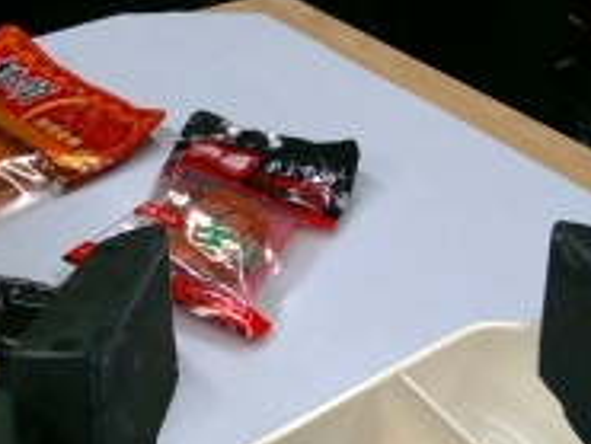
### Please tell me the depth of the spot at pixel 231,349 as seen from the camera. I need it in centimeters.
31.8 cm

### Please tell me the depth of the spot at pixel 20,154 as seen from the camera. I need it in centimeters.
41.3 cm

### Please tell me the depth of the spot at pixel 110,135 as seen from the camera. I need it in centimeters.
44.5 cm

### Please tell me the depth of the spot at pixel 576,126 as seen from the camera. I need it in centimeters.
174.9 cm

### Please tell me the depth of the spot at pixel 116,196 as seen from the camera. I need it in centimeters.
40.8 cm

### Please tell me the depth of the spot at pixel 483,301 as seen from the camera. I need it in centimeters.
34.6 cm

